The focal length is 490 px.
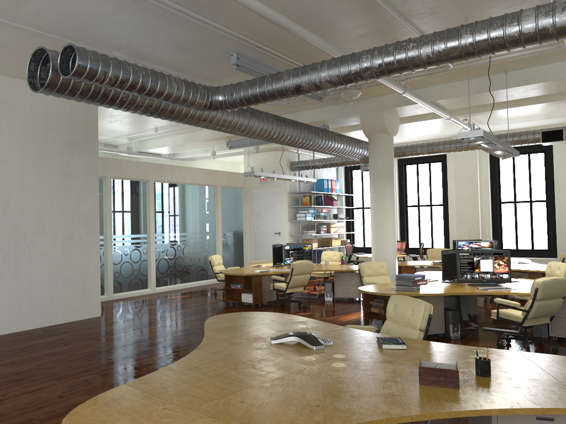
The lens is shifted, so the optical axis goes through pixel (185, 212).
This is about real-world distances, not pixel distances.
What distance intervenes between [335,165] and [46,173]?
29.7ft

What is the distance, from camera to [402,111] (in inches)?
411

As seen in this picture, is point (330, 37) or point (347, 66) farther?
point (330, 37)

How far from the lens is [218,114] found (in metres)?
7.61

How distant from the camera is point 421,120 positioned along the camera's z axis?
12.3m

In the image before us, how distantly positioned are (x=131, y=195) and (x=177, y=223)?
1.90 m

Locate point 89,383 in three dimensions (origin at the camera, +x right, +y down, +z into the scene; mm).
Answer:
(-1086, 1962, 5587)

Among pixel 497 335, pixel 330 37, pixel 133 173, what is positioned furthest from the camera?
pixel 133 173

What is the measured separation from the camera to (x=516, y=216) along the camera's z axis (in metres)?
14.7

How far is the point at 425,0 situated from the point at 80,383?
20.0 ft

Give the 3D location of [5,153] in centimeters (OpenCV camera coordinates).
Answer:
(-309, -101, 844)

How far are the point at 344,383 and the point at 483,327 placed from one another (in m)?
6.23

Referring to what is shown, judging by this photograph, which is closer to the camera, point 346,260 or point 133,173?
point 133,173

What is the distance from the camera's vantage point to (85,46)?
23.2 feet

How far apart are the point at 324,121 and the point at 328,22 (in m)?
5.01

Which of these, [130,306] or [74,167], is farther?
[130,306]

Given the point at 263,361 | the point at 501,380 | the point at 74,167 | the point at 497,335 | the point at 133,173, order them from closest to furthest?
the point at 501,380, the point at 263,361, the point at 497,335, the point at 74,167, the point at 133,173

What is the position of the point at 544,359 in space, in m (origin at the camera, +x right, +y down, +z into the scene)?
(2.66, 1.09, 3.63)

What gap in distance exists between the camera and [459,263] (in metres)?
7.80

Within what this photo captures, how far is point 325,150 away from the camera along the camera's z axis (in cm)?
1064

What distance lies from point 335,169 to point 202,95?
501 inches

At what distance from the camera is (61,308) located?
917 cm

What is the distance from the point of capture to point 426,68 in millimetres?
5137
